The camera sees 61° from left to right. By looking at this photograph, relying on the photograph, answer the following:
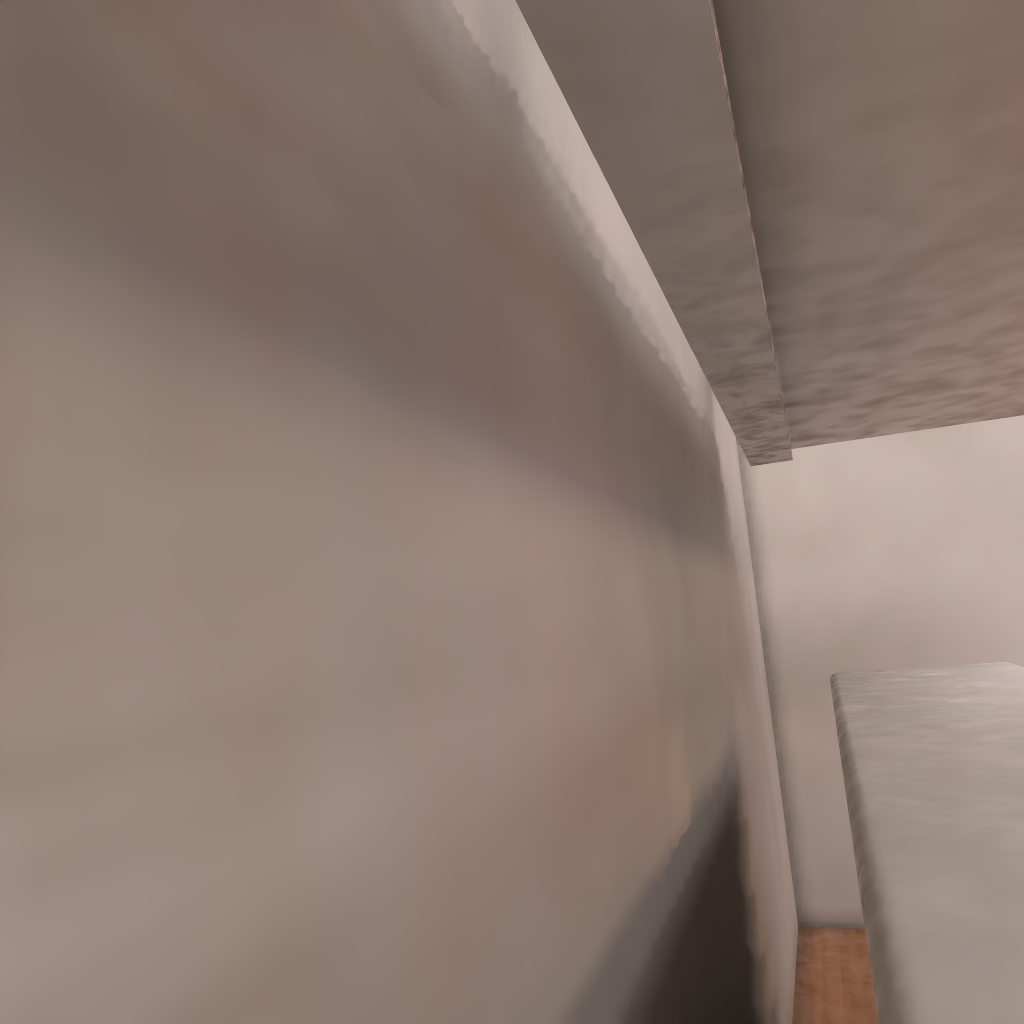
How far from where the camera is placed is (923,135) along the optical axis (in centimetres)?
48.4

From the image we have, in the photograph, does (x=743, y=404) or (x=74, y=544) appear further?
(x=743, y=404)

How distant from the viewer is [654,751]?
64.3cm

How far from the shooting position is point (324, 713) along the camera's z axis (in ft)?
0.765

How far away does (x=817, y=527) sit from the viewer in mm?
1888

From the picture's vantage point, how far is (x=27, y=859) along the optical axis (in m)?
0.144

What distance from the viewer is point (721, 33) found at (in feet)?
1.256

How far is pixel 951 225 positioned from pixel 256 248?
1.802 feet

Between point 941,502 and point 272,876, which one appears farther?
point 941,502

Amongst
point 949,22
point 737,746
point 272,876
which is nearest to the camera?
point 272,876

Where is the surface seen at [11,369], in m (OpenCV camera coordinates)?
(-0.089, -0.025, 0.153)

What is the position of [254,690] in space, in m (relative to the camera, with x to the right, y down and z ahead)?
(-0.062, 0.043, 0.206)

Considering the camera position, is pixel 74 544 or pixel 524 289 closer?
pixel 74 544

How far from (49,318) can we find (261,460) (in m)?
0.067

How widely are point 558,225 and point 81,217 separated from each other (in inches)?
17.06

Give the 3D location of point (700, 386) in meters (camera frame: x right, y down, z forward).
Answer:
(0.293, -0.195, 1.340)

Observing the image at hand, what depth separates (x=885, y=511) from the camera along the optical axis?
1845mm

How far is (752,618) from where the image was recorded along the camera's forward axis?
1734 millimetres

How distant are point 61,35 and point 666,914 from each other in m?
0.612

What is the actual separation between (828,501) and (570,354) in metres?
1.485

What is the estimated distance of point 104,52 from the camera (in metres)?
0.186

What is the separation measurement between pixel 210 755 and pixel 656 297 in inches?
34.75

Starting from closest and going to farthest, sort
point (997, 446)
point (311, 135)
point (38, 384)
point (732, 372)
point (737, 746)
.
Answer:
1. point (38, 384)
2. point (311, 135)
3. point (732, 372)
4. point (737, 746)
5. point (997, 446)
